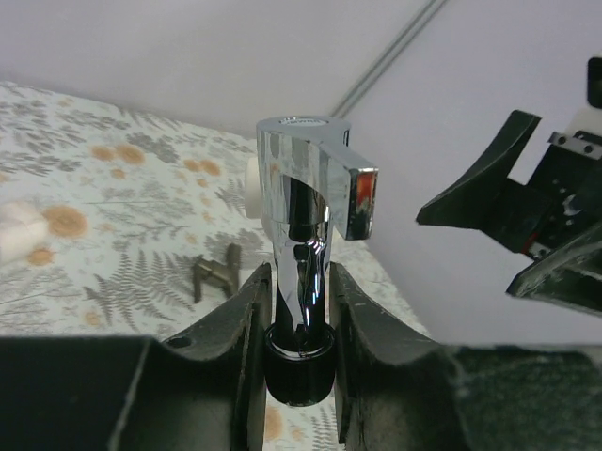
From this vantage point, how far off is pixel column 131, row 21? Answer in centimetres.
51.1 centimetres, roughly.

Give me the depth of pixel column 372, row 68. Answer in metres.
Maybe 0.891 metres.

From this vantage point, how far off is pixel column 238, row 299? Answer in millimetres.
Roughly 106 millimetres from the viewpoint.

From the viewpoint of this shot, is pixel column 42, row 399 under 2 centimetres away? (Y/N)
N

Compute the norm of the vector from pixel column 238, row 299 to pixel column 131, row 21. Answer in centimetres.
55.8 centimetres or so.

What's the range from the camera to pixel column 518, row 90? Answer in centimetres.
74.0 centimetres, roughly.

